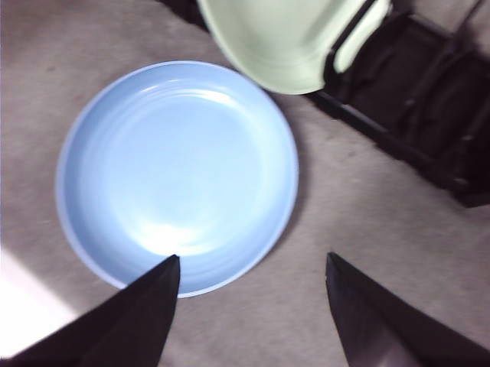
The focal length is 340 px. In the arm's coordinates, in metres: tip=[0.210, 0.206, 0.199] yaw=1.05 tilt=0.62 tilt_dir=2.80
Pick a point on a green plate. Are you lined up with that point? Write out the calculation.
Green plate: pixel (283, 39)
Where the gripper would land, going straight down: (276, 266)
Gap right in the image: about 0.009 m
Gap up in the image: about 0.180 m
Image right, in the arm's axes = (cos(yaw), sin(yaw)) = (cos(1.05), sin(1.05)) = (0.498, 0.867)
Image up, in the arm's axes = (-sin(yaw), cos(yaw)) = (-0.867, 0.498)
Move = gap right * image right + gap up * image up = 0.009 * (0.498, 0.867) + 0.180 * (-0.867, 0.498) = (-0.152, 0.097) m
Goal = tip + move = (0.210, 0.206) + (-0.152, 0.097) = (0.058, 0.303) m
Distance to move = sqrt((-0.152)^2 + 0.097^2) = 0.180 m
Lined up (within 0.02 m)? 0.180 >= 0.02, so no
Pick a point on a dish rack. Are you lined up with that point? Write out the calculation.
Dish rack: pixel (429, 115)
Where the gripper would land, going straight down: (276, 266)
Gap right in the image: about 0.128 m
Gap up in the image: about 0.125 m
Image right, in the arm's axes = (cos(yaw), sin(yaw)) = (cos(1.05), sin(1.05)) = (0.498, 0.867)
Image up, in the arm's axes = (-sin(yaw), cos(yaw)) = (-0.867, 0.498)
Move = gap right * image right + gap up * image up = 0.128 * (0.498, 0.867) + 0.125 * (-0.867, 0.498) = (-0.045, 0.173) m
Goal = tip + move = (0.210, 0.206) + (-0.045, 0.173) = (0.165, 0.379) m
Distance to move = sqrt((-0.045)^2 + 0.173^2) = 0.179 m
Lined up (within 0.02 m)? 0.179 >= 0.02, so no
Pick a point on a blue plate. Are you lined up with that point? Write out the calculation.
Blue plate: pixel (177, 176)
Where the gripper would land, going straight down: (276, 266)
Gap right in the image: about -0.089 m
Gap up in the image: about 0.078 m
Image right, in the arm's axes = (cos(yaw), sin(yaw)) = (cos(1.05), sin(1.05)) = (0.498, 0.867)
Image up, in the arm's axes = (-sin(yaw), cos(yaw)) = (-0.867, 0.498)
Move = gap right * image right + gap up * image up = -0.089 * (0.498, 0.867) + 0.078 * (-0.867, 0.498) = (-0.112, -0.038) m
Goal = tip + move = (0.210, 0.206) + (-0.112, -0.038) = (0.098, 0.168) m
Distance to move = sqrt((-0.112)^2 + (-0.038)^2) = 0.118 m
Lined up (within 0.02 m)? 0.118 >= 0.02, so no
